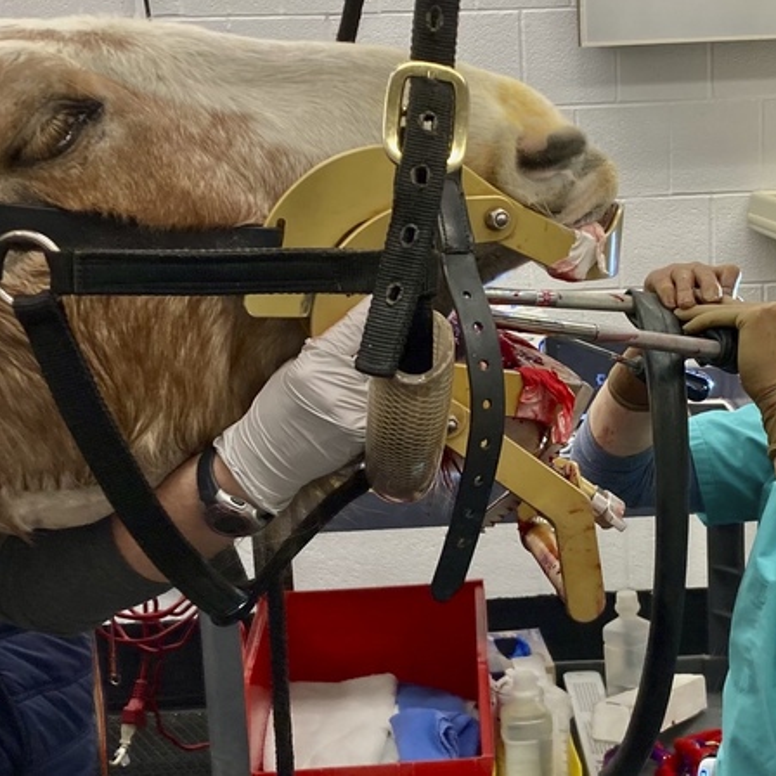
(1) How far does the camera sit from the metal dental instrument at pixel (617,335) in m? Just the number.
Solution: 1.26
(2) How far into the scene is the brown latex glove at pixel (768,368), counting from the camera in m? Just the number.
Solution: 1.66
